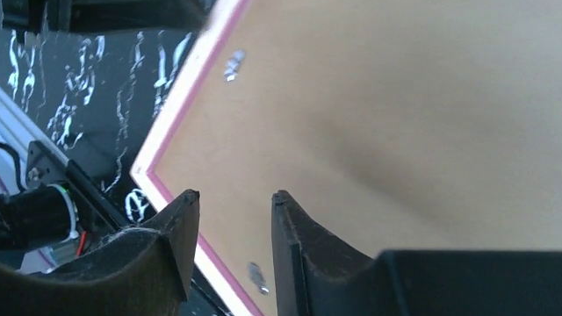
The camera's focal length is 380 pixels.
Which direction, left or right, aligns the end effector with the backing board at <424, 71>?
I'm going with right.
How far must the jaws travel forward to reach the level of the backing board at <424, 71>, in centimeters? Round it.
Approximately 7 centimeters.
